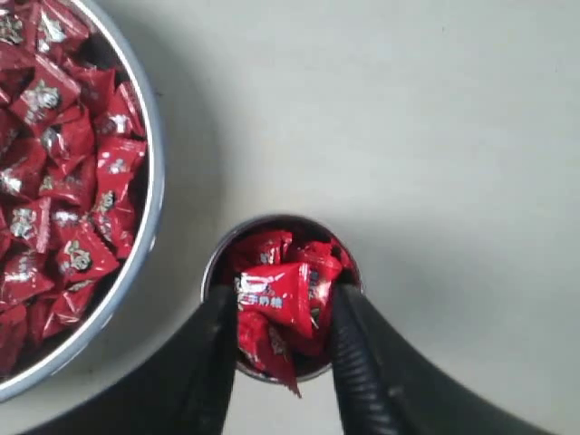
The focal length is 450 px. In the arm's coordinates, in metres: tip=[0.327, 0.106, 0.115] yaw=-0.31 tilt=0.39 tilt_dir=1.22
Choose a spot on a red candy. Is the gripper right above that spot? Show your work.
Red candy: pixel (260, 342)
Where the gripper would land: (281, 282)
Gap right in the image ≈ -0.008 m
Gap up in the image ≈ -0.022 m
Image right, in the arm's axes = (cos(yaw), sin(yaw)) = (cos(-0.31), sin(-0.31)) = (0.952, -0.305)
Image up, in the arm's axes = (-sin(yaw), cos(yaw)) = (0.305, 0.952)
Move = gap right * image right + gap up * image up = -0.008 * (0.952, -0.305) + (-0.022) * (0.305, 0.952) = (-0.014, -0.019) m
New position = tip + move = (0.327, 0.106) + (-0.014, -0.019) = (0.313, 0.087) m
Length of the move = sqrt((-0.014)^2 + (-0.019)^2) = 0.024 m
Lined up (within 0.02 m)? 0.024 >= 0.02, so no
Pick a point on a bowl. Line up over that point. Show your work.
Bowl: pixel (110, 49)
Where the gripper would land: (281, 282)
Gap right in the image ≈ -0.089 m
Gap up in the image ≈ 0.110 m
Image right, in the arm's axes = (cos(yaw), sin(yaw)) = (cos(-0.31), sin(-0.31)) = (0.952, -0.305)
Image up, in the arm's axes = (-sin(yaw), cos(yaw)) = (0.305, 0.952)
Move = gap right * image right + gap up * image up = -0.089 * (0.952, -0.305) + 0.110 * (0.305, 0.952) = (-0.051, 0.132) m
New position = tip + move = (0.327, 0.106) + (-0.051, 0.132) = (0.276, 0.238) m
Length of the move = sqrt((-0.051)^2 + 0.132^2) = 0.142 m
Lined up before the move (within 0.02 m)? 0.142 >= 0.02, so no
